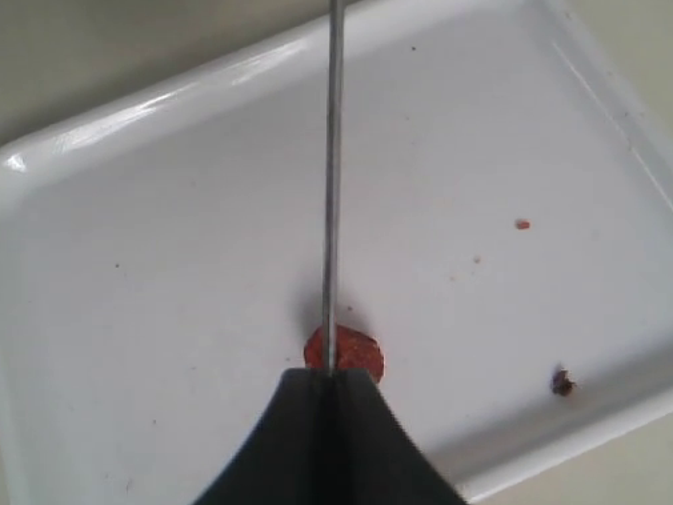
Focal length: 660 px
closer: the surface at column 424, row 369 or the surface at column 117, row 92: surface at column 424, row 369
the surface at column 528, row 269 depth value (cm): 24
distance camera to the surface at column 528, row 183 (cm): 25
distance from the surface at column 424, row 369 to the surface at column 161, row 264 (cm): 11
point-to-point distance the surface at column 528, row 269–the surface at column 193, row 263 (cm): 12
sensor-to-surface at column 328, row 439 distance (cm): 11
